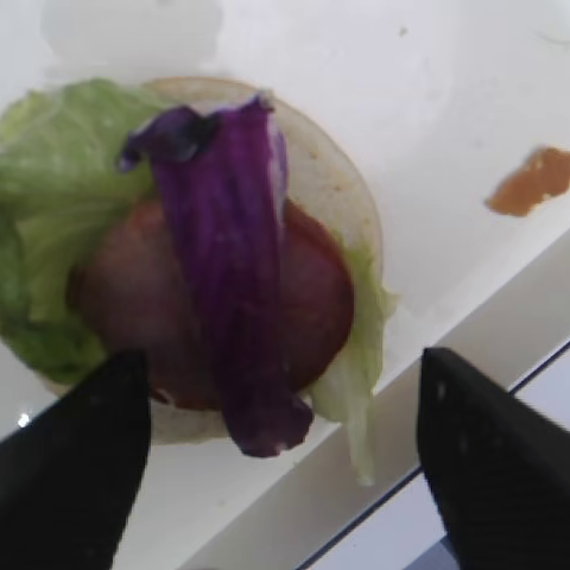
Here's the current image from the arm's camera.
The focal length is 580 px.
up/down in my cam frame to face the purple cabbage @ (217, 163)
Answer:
Up.
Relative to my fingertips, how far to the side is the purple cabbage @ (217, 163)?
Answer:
Left by 0.012 metres.
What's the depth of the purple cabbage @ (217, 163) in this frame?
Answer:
0.102 metres.
